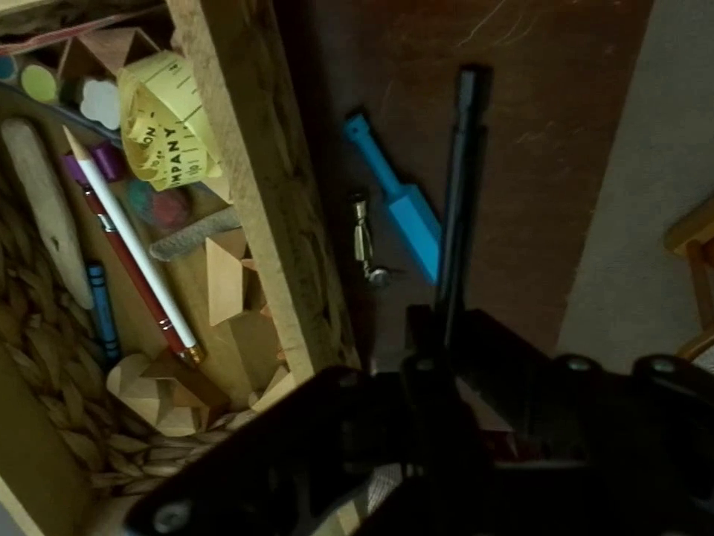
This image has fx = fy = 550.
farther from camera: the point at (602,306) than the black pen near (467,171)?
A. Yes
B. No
A
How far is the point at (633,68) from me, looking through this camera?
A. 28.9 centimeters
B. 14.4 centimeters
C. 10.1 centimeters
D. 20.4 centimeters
A
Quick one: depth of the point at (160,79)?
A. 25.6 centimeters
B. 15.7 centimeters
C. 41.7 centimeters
A
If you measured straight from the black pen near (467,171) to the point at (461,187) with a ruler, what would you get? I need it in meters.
0.004 meters
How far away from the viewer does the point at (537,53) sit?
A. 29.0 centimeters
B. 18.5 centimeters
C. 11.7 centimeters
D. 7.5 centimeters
A
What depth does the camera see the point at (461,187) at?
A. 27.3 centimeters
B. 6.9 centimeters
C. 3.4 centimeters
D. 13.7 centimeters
D
